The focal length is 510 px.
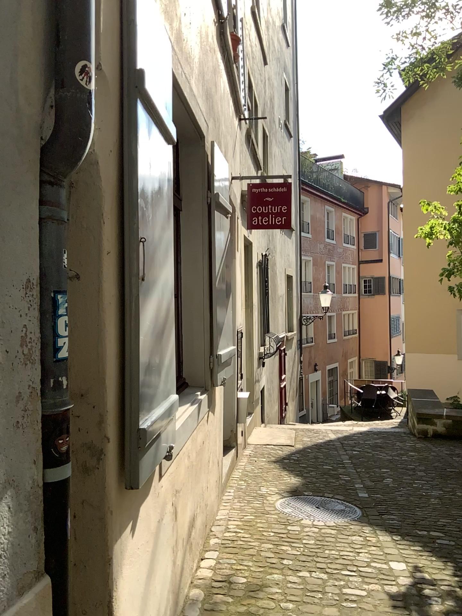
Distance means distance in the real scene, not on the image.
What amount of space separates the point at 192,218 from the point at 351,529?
8.22 feet

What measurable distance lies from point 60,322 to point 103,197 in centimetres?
48

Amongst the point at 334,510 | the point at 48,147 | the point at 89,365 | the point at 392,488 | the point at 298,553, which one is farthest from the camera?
the point at 392,488

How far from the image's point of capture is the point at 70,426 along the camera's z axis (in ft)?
5.08

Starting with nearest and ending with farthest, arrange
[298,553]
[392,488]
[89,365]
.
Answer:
1. [89,365]
2. [298,553]
3. [392,488]

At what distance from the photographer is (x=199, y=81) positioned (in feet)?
11.6

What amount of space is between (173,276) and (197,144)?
1300mm

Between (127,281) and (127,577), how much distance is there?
1.02 meters

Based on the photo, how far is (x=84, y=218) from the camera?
159 cm

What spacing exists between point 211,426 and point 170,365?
157 cm

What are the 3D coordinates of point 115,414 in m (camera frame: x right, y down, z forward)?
(-0.38, 0.35, 1.68)

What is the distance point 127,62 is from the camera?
5.49ft

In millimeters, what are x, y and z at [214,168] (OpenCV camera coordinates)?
(-128, -993, 3691)

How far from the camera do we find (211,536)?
11.6 feet

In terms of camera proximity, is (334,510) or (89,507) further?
(334,510)

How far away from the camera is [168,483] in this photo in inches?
91.0

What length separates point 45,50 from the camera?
4.36 feet

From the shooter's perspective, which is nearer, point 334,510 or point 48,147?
point 48,147

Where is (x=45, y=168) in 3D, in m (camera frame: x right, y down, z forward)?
(-0.48, -0.36, 1.33)

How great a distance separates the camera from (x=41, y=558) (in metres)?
1.29

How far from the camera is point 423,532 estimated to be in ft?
12.2

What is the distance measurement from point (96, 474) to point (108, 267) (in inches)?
26.0
